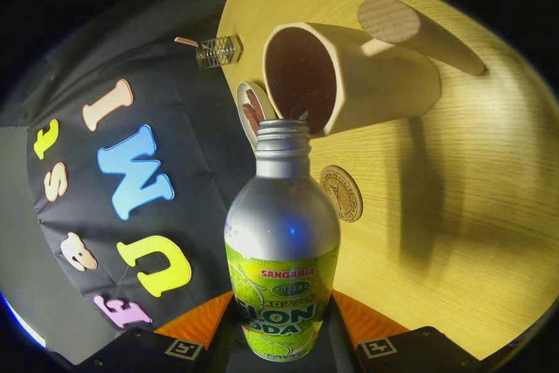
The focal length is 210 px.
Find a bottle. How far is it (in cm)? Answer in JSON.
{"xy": [282, 242], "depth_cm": 8.5}
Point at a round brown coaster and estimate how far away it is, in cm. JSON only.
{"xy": [341, 193], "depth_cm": 31.7}
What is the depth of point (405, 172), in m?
0.192
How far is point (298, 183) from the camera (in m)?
0.093
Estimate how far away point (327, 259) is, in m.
0.097
